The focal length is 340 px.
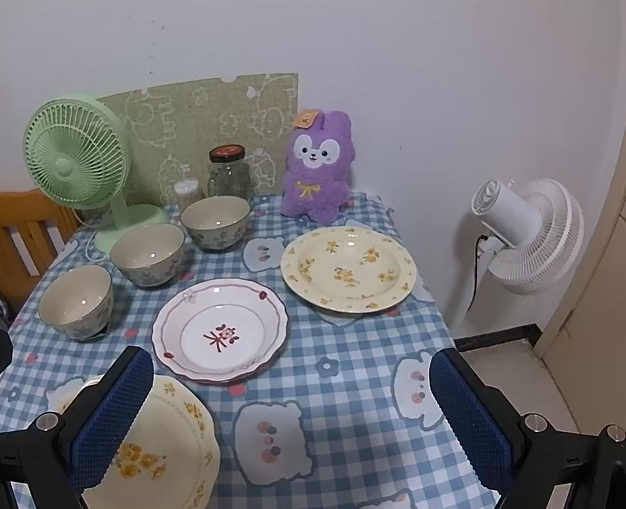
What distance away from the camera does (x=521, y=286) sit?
2.129ft

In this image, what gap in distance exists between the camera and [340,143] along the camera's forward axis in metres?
0.622

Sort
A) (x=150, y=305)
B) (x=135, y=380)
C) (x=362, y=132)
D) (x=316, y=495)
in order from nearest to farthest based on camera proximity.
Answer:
(x=135, y=380), (x=316, y=495), (x=150, y=305), (x=362, y=132)

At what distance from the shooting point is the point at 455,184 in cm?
79.5

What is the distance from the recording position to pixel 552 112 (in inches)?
26.97

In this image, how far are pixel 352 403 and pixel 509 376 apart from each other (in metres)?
1.162

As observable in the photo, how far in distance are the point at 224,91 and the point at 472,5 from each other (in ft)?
1.918

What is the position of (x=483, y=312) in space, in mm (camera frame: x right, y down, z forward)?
(647, 216, 1139)

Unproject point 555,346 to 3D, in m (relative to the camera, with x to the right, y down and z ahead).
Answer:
(1.031, 0.380, 1.103)

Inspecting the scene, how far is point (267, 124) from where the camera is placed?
663 mm

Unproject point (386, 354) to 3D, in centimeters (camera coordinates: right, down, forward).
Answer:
(9.4, 12.8, 40.9)

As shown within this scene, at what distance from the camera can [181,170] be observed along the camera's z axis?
27.37 inches

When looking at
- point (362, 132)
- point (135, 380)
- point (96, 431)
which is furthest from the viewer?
point (362, 132)

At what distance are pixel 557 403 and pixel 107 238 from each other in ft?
5.338

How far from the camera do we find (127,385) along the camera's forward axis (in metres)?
0.085

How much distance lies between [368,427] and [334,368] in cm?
8.9

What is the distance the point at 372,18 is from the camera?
0.545 metres

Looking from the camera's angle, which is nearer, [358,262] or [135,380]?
[135,380]

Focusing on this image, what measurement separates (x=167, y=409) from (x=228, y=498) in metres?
0.122

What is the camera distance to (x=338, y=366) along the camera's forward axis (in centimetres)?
39.4

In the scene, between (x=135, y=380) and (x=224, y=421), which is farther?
(x=224, y=421)

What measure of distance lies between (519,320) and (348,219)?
1.027 m

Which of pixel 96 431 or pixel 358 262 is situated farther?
pixel 358 262
